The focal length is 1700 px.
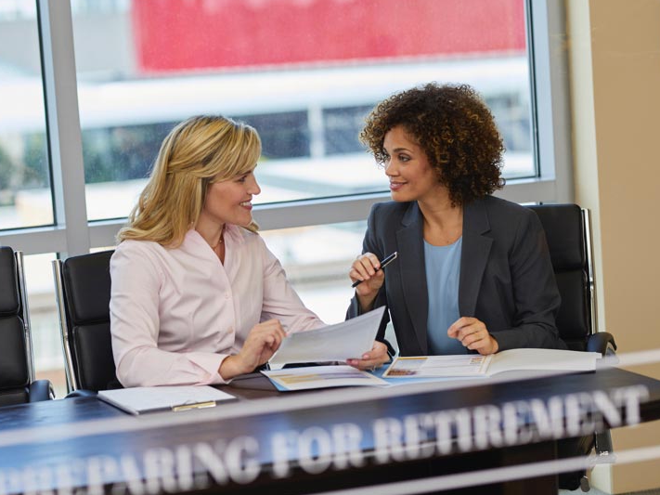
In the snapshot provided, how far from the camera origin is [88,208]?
5543mm

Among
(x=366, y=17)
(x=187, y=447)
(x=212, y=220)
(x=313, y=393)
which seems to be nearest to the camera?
(x=187, y=447)

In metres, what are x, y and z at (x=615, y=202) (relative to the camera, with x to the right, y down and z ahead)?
(1.04, -0.16, 6.18)

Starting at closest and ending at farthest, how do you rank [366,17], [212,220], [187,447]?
[187,447], [212,220], [366,17]

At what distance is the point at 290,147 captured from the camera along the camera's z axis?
5.94m

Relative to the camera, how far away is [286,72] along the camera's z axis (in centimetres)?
588

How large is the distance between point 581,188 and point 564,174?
9cm

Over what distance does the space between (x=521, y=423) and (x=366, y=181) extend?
3.18 meters

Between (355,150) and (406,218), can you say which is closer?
(406,218)

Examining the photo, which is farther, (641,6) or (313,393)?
(641,6)

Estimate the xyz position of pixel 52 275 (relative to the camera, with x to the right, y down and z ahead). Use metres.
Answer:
(-0.89, 0.09, 5.49)

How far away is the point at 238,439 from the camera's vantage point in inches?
116

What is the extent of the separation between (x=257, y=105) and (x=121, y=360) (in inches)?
81.5

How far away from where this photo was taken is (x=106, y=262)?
463 cm

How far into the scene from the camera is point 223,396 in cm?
349

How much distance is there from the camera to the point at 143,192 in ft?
14.7

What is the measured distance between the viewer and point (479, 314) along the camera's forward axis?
450cm

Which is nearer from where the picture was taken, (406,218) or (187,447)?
(187,447)

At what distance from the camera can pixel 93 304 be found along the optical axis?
4570 millimetres

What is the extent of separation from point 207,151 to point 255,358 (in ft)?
2.63

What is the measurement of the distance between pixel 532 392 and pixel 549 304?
123 centimetres

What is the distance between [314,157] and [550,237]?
4.11 feet

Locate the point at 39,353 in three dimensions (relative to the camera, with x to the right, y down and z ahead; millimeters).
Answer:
(-928, 338, 5439)
